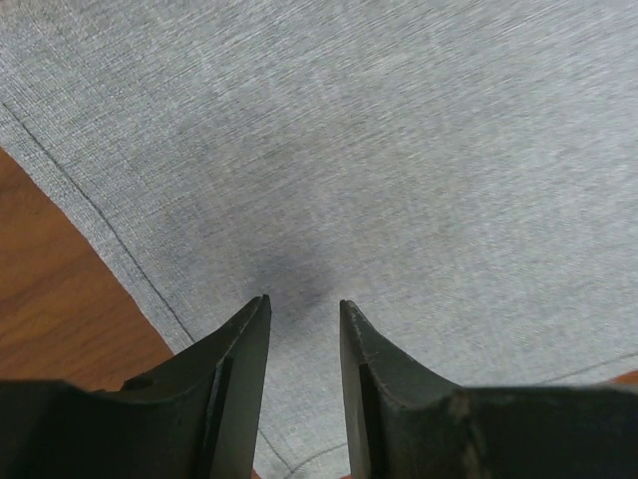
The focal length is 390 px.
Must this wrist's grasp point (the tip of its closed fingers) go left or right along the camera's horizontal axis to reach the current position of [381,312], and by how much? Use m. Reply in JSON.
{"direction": "right", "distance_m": 0.033}

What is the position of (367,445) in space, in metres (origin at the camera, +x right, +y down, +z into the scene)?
(0.007, 0.034, 0.065)

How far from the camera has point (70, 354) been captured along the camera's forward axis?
176mm

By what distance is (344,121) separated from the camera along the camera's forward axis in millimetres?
142

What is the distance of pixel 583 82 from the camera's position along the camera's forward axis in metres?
0.141

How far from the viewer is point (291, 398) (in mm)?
194

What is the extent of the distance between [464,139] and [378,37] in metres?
0.049

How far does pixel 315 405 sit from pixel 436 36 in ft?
0.564

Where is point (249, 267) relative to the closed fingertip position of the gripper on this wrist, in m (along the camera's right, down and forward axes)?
(-0.024, -0.014, 0.015)

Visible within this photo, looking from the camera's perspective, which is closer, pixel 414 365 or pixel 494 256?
pixel 414 365

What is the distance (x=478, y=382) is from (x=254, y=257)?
13.0cm

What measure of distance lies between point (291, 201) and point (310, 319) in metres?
0.056

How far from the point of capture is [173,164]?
14.5 centimetres

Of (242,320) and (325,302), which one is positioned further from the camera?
(325,302)

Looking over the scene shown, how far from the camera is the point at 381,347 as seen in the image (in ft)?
0.313

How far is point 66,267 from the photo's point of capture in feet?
0.522

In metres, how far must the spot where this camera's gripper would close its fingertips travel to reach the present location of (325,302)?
0.026

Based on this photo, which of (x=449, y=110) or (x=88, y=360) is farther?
(x=88, y=360)

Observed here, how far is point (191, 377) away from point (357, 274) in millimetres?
102

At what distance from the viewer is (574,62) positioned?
138 mm

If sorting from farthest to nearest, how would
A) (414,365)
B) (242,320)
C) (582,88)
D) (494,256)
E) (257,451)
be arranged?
1. (257,451)
2. (494,256)
3. (582,88)
4. (242,320)
5. (414,365)

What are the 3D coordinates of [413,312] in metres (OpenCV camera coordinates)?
(0.040, 0.032, 0.177)

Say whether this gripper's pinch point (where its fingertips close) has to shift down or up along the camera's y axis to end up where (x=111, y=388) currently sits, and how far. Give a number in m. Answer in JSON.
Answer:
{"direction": "down", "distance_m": 0.046}

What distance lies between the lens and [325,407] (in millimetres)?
198

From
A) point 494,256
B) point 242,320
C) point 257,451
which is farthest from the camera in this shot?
point 257,451

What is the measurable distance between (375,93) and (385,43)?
16mm

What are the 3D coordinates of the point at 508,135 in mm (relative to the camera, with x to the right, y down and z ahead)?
(70, -41, 147)
